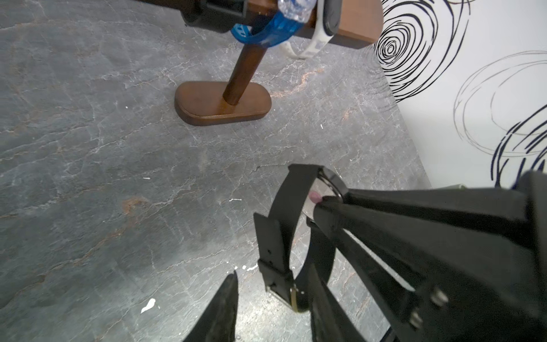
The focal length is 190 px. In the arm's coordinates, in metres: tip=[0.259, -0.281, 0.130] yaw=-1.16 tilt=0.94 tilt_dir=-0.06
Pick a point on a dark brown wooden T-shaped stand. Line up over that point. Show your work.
Dark brown wooden T-shaped stand: at (236, 100)
Spot straight below the gripper: (272, 281)
Offset right in the picture ≈ 0.008 m (measured in the arm's xy plane; from this camera angle, the point appears left of the landing spot)
Offset up in the picture ≈ 0.170 m
Picture right, in the arm's axes = (cos(yaw), sin(yaw)) = (cos(-1.16), sin(-1.16)) = (0.399, -0.917)
Picture up, in the arm's axes = (-sin(yaw), cos(yaw)) = (0.917, 0.399)
Move = offset right · picture right + offset up · picture up = 0.008 · (0.399, -0.917) + 0.170 · (0.917, 0.399) = (0.159, 0.060) m
Goal = tip + move = (0.259, -0.281) + (0.159, 0.060) = (0.418, -0.221) m
Distance to move = √(0.159² + 0.060²) = 0.170 m
Lined up to begin with (within 0.02 m)? 0.170 ≥ 0.02, so no
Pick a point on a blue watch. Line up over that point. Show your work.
Blue watch: at (282, 27)
Spot straight below the gripper: (272, 281)
Offset right in the picture ≈ -0.004 m
Offset up in the picture ≈ 0.141 m
Picture right, in the arm's axes = (cos(yaw), sin(yaw)) = (cos(-1.16), sin(-1.16)) = (0.399, -0.917)
Picture up, in the arm's axes = (-sin(yaw), cos(yaw)) = (0.917, 0.399)
Move = offset right · picture right + offset up · picture up = -0.004 · (0.399, -0.917) + 0.141 · (0.917, 0.399) = (0.128, 0.060) m
Goal = tip + move = (0.259, -0.281) + (0.128, 0.060) = (0.387, -0.221) m
Distance to move = √(0.128² + 0.060²) = 0.141 m
Lined up to begin with (within 0.02 m)? 0.141 ≥ 0.02, so no
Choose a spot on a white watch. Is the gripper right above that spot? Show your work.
White watch: at (320, 39)
Spot straight below the gripper: (272, 281)
Offset right in the picture ≈ 0.030 m
Offset up in the picture ≈ 0.152 m
Picture right, in the arm's axes = (cos(yaw), sin(yaw)) = (cos(-1.16), sin(-1.16)) = (0.399, -0.917)
Picture up, in the arm's axes = (-sin(yaw), cos(yaw)) = (0.917, 0.399)
Move = offset right · picture right + offset up · picture up = 0.030 · (0.399, -0.917) + 0.152 · (0.917, 0.399) = (0.151, 0.033) m
Goal = tip + move = (0.259, -0.281) + (0.151, 0.033) = (0.410, -0.248) m
Distance to move = √(0.151² + 0.033²) = 0.155 m
Lined up (within 0.02 m)? 0.155 ≥ 0.02, so no
